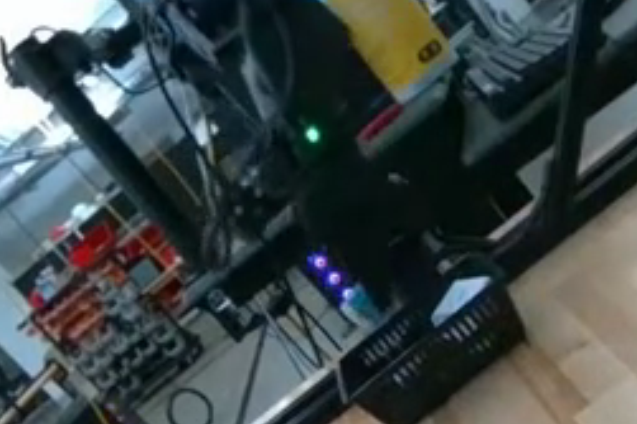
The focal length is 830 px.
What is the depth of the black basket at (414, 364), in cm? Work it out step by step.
Physical size ≈ 13.8 cm
Opposite edges: (361, 404), (506, 289)
Size in pixels = √((506 - 361)² + (404 - 289)²) = 185 px
Distance = focal length × physical size / size in pixels = 830 × 13.8 / 185 = 61.9 cm
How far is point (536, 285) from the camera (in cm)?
70.2
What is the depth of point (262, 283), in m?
1.15
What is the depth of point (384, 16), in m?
1.09
